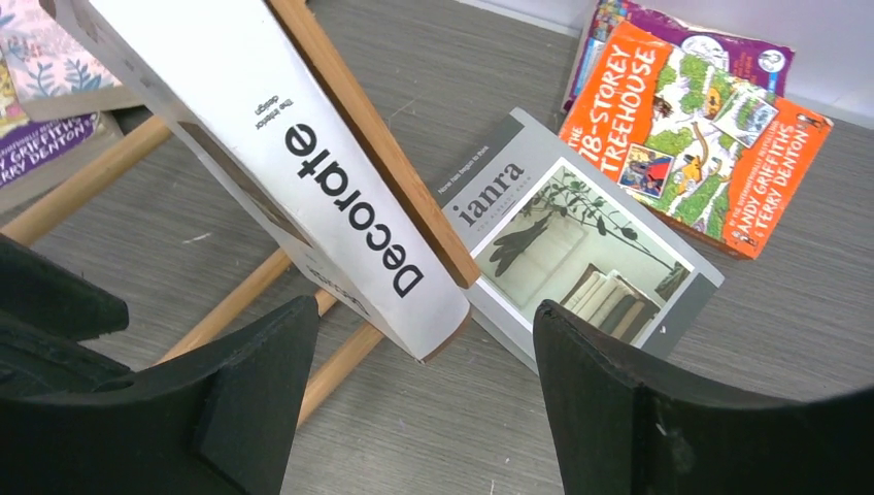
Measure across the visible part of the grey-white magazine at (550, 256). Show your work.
Actual size: about 21.5 cm
Edge pixels: (452, 174), (667, 354)
Size in the image = sqrt((667 - 452)^2 + (354 - 174)^2) = 280 px
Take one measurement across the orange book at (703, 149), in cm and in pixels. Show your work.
Actual size: about 19.6 cm
Edge pixels: (583, 89), (792, 193)
Size in the image = sqrt((792 - 583)^2 + (193 - 89)^2) = 233 px
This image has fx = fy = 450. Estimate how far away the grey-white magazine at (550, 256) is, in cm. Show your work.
Distance = focal length * actual size / size in the image = 450 * 21.5 / 280 = 34.6 cm
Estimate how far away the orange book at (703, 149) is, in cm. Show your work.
Distance = focal length * actual size / size in the image = 450 * 19.6 / 233 = 37.9 cm
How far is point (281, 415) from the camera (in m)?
0.116
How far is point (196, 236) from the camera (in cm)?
37.6
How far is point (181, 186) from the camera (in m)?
0.389
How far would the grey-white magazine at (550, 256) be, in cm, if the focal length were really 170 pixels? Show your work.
Distance = focal length * actual size / size in the image = 170 * 21.5 / 280 = 13.1 cm
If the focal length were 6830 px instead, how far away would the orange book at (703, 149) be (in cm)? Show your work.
Distance = focal length * actual size / size in the image = 6830 * 19.6 / 233 = 574.5 cm
